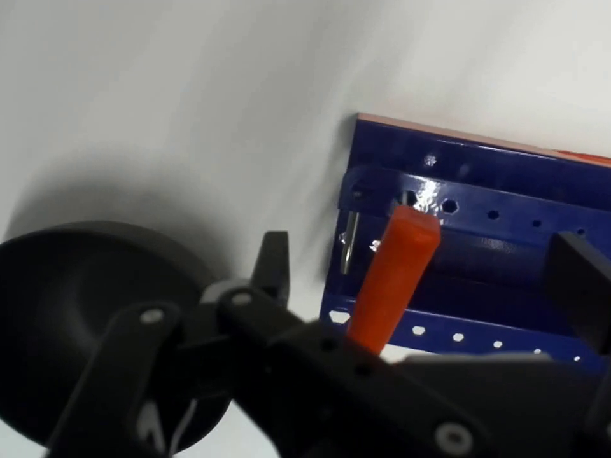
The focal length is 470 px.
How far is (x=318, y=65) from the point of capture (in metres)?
0.32

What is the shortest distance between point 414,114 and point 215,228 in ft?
0.56

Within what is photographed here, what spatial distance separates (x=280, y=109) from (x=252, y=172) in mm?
50

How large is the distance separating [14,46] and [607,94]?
403 millimetres

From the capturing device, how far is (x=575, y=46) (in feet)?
0.97

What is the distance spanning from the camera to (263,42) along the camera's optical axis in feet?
1.05

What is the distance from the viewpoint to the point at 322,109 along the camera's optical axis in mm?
326

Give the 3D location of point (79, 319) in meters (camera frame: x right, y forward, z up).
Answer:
(-0.177, 0.384, -0.071)

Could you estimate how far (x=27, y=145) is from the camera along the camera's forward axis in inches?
14.16

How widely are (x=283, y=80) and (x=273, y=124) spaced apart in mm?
31

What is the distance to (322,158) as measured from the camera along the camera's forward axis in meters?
0.34

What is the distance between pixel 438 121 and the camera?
32.3cm

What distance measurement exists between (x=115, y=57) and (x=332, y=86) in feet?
0.49

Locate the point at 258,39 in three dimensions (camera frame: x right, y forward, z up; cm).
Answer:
(-3.1, 32.0, 12.8)

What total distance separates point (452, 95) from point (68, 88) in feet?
0.88

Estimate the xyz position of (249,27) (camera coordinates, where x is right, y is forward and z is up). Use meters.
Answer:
(-0.037, 0.319, 0.135)

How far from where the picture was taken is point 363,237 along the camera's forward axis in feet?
0.94

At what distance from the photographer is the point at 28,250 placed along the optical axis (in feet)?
1.05
